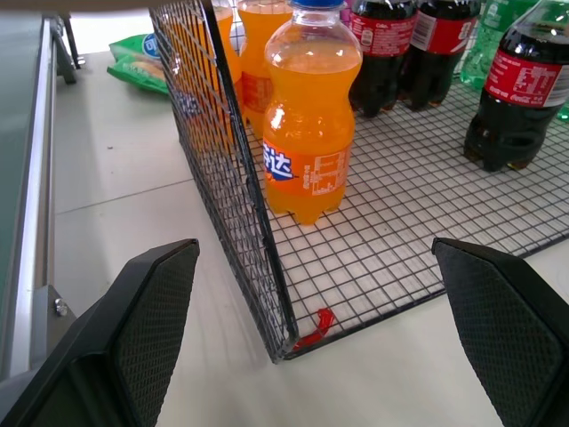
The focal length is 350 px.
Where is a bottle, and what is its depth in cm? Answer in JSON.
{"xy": [313, 53], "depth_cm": 19.3}
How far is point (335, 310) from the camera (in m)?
0.221
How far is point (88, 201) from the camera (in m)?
0.290
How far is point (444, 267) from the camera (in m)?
0.098
